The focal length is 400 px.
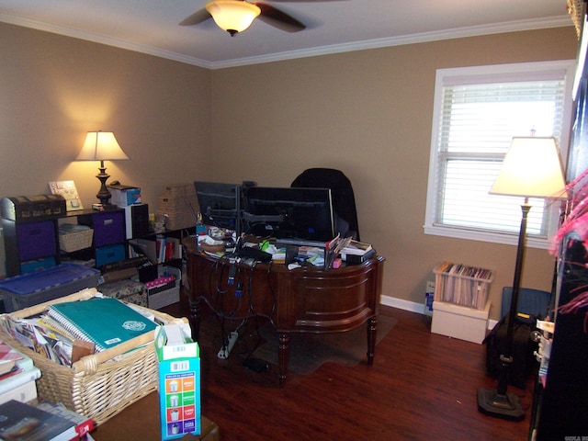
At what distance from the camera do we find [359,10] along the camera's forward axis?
2.75 meters

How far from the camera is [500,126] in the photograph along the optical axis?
3180mm

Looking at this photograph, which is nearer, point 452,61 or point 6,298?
point 6,298

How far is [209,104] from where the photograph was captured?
4.75 metres

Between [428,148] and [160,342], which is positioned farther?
[428,148]

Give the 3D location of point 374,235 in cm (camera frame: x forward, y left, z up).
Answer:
(386, -78, -15)

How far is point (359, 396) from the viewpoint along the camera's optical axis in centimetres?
244

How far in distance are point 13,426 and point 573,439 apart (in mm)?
1031

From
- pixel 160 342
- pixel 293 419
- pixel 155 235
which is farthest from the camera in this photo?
pixel 155 235

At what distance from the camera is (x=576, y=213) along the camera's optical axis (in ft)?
2.20

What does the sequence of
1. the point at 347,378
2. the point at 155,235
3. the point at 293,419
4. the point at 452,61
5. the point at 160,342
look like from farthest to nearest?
the point at 155,235 > the point at 452,61 > the point at 347,378 > the point at 293,419 > the point at 160,342

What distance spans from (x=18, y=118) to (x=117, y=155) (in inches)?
29.4

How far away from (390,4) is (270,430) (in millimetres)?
2724

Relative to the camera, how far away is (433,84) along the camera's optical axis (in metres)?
3.37

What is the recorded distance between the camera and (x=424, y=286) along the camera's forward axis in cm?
365

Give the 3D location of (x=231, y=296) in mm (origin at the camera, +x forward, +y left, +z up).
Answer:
(2547, 399, -487)

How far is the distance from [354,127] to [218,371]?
2485 millimetres

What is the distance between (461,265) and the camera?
11.3 feet

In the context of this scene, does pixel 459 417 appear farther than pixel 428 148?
No

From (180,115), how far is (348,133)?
6.28 feet

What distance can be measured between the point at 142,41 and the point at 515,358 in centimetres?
404

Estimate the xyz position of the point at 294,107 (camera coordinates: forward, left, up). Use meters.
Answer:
(4.16, 0.00, 1.19)

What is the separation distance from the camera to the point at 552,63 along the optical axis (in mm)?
2902
